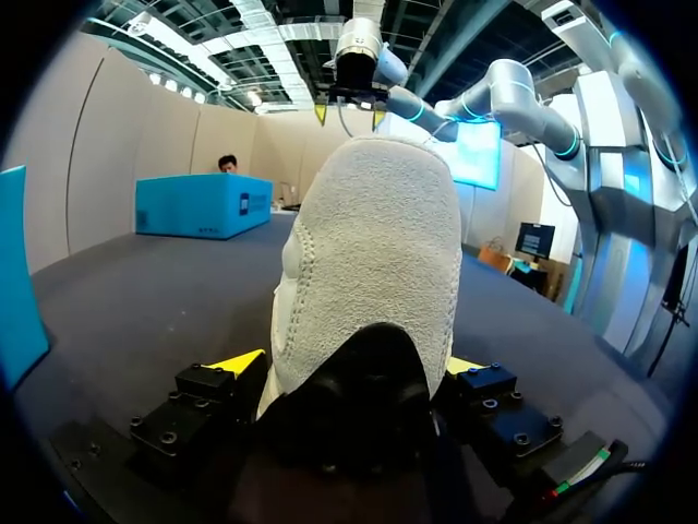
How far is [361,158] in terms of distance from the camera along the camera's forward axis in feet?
0.25

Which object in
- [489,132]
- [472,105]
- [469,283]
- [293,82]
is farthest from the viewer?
[293,82]

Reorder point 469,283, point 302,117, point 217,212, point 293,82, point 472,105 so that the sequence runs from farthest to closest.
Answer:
point 293,82, point 302,117, point 472,105, point 217,212, point 469,283

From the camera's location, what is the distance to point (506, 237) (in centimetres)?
214.9

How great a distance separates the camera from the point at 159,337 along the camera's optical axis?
0.12 m

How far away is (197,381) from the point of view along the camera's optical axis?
0.06 metres

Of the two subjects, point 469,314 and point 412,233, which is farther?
point 469,314

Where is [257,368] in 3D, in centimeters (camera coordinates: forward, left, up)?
(9.7, 4.3, -4.8)

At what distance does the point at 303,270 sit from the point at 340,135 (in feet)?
8.38

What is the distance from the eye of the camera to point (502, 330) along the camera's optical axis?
20.6 centimetres

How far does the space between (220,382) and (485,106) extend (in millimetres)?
751

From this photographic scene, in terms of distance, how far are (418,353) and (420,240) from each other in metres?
0.04

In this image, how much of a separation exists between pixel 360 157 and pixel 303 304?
0.179 feet

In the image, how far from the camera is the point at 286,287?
82 mm

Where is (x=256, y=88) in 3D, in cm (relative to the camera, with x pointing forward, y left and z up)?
(363.3, 196.8, 390.6)

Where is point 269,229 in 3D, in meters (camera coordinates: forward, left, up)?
(0.607, 0.212, 0.105)

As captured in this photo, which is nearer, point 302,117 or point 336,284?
point 336,284

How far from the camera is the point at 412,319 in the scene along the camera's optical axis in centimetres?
7.3

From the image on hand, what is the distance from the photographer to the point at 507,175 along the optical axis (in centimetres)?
193.2

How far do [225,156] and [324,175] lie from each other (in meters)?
2.52

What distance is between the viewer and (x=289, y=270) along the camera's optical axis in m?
0.08
